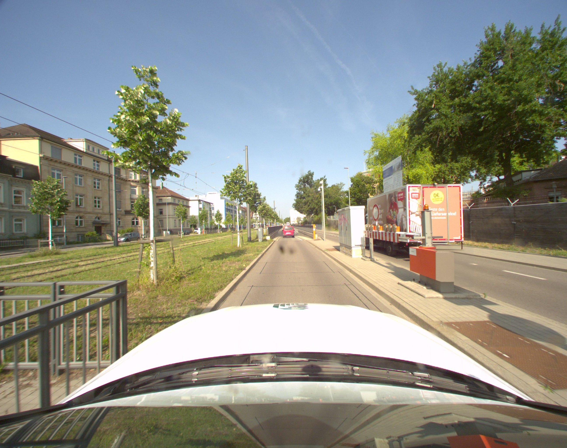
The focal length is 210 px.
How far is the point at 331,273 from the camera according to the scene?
6782mm

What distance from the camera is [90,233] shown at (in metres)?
36.8

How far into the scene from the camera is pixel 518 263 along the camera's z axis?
7.69m

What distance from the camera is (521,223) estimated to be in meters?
10.6

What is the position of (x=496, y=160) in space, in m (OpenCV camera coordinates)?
(17.95, -5.30, 18.25)

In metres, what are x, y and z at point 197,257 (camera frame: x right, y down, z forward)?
(-4.75, 1.80, 11.22)

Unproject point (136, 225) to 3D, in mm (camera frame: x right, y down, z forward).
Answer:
(-38940, 629, 54778)

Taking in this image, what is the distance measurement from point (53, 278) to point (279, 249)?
1044 cm

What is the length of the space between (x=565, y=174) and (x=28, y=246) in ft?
240

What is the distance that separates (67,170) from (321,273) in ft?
163

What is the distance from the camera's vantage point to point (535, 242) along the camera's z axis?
10.1 metres

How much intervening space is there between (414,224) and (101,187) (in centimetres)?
5522

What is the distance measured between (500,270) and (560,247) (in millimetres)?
5512

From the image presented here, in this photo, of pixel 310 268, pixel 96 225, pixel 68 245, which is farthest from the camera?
pixel 96 225

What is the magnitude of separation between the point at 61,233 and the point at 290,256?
44.4 m

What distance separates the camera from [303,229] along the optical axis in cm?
4039

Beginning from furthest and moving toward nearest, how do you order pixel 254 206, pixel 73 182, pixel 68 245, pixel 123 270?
pixel 73 182
pixel 68 245
pixel 254 206
pixel 123 270

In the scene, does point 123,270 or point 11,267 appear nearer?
point 123,270

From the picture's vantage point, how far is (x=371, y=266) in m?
7.05

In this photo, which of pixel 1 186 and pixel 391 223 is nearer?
pixel 391 223

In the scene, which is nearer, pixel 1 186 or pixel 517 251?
pixel 517 251

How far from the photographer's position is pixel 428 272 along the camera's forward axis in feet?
13.6

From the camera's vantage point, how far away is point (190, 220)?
7081 cm
